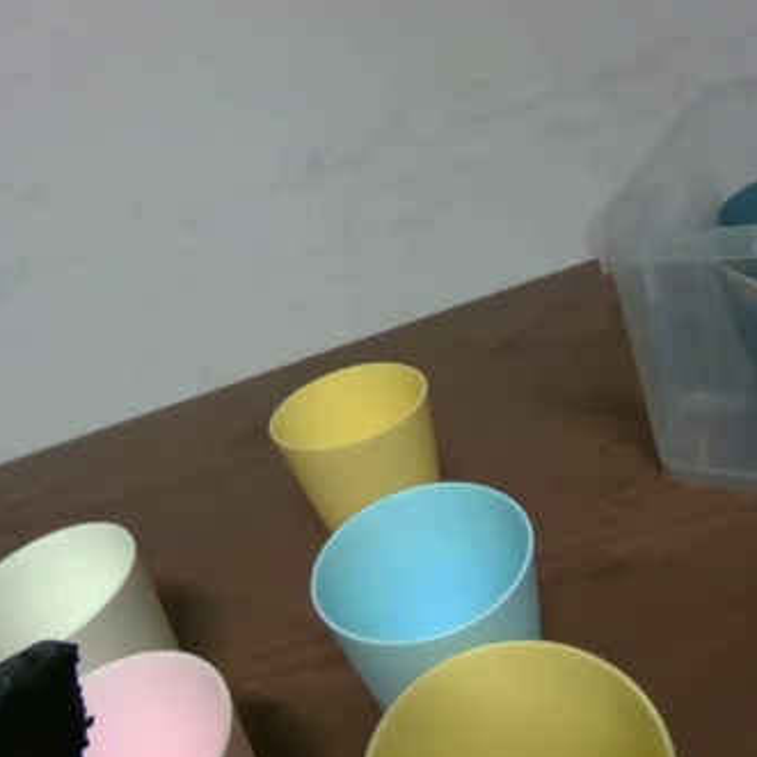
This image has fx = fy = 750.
With the light blue cup at x=424, y=584 as the fixed target, is the yellow cup at x=520, y=739 moved down or up in the image?
A. up
B. down
Answer:
A. up
Does the yellow cup at x=520, y=739 need to be pushed right or left to be horizontally centred in the photo?
A. left
B. right
Answer:
A. left
